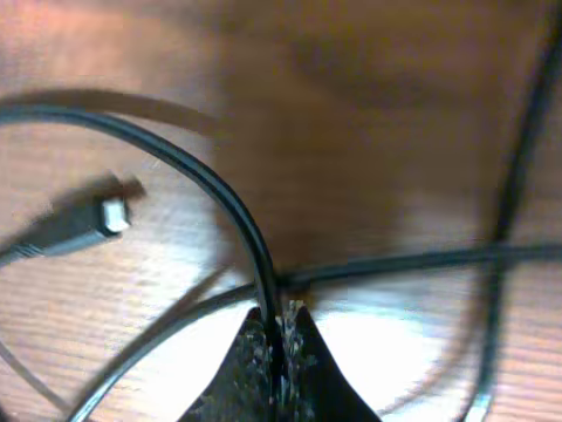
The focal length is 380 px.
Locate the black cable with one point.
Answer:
(191,164)

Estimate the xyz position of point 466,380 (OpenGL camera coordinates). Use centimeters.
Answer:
(4.9, -4.5, -10.2)

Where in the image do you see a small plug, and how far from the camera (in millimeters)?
[114,213], 98 millimeters

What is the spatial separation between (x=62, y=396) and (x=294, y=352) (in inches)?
3.98

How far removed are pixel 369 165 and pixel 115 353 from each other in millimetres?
95

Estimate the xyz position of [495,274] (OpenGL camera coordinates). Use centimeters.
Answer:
(5.1, -1.5, -9.1)

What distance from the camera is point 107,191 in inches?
3.85

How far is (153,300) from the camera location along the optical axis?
4.23 inches

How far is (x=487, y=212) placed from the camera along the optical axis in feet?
0.28

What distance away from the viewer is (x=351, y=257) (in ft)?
0.31

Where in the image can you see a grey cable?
(15, 253)

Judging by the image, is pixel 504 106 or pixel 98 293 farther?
pixel 98 293

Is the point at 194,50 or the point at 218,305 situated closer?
the point at 194,50

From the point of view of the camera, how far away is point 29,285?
0.11 m

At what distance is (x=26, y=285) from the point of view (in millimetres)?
113

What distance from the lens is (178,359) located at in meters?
0.11

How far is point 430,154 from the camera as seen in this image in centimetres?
8.4

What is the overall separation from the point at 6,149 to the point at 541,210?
13.2cm
